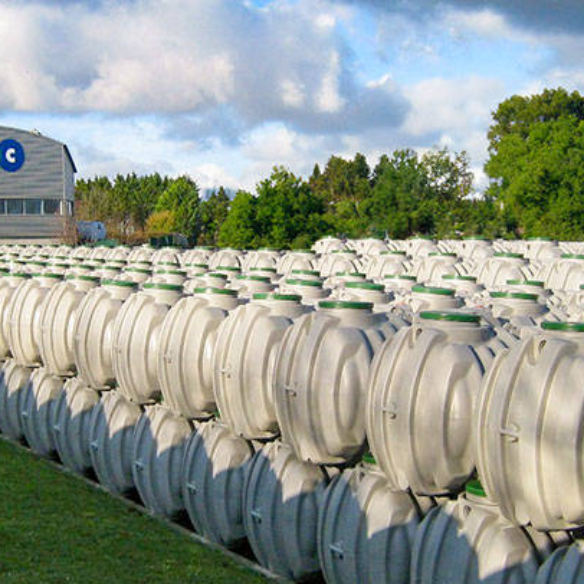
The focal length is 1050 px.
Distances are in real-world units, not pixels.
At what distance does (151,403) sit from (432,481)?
12.8 feet

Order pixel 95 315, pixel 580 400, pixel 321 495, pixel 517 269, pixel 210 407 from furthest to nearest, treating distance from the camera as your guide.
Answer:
pixel 517 269, pixel 95 315, pixel 210 407, pixel 321 495, pixel 580 400

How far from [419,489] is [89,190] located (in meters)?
72.9

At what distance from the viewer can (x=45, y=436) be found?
11270 millimetres

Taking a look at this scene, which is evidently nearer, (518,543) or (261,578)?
(518,543)

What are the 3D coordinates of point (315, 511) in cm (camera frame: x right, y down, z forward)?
(16, 154, 733)

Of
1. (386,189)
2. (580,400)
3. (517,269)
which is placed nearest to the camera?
(580,400)

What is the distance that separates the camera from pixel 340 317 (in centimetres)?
726

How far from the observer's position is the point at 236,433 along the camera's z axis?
318 inches

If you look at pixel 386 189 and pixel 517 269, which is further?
pixel 386 189

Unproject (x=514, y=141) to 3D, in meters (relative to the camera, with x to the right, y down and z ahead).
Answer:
(16.00, -10.83, 76.25)

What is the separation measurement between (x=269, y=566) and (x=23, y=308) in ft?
17.7

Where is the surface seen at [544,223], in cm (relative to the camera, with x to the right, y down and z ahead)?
(1392, -376, 5840)

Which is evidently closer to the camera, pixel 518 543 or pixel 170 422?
pixel 518 543

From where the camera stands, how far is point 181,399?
8657 millimetres

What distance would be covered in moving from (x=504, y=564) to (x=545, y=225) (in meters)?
54.1

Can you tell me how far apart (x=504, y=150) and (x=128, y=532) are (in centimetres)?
7155

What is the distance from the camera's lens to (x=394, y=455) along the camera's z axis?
6313 millimetres

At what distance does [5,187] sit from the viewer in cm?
6151

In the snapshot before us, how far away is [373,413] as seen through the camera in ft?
21.3

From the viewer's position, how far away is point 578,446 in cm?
537

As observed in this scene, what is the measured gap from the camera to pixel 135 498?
9.88m

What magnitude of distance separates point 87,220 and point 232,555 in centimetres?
6447
